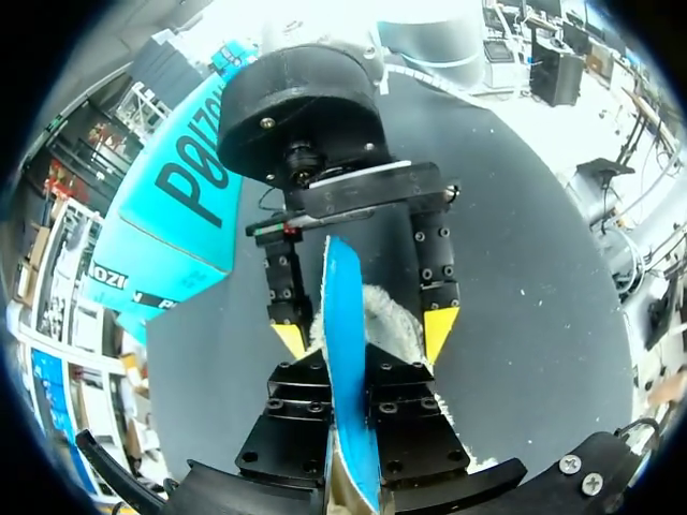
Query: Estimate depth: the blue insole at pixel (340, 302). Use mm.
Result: 90 millimeters
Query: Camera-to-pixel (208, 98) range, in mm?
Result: 244 millimeters
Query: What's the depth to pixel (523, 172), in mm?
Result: 161 millimeters
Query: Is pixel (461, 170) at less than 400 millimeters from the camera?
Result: yes
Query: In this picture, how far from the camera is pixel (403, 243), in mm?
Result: 181 millimeters
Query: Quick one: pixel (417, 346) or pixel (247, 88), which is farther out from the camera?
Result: pixel (417, 346)
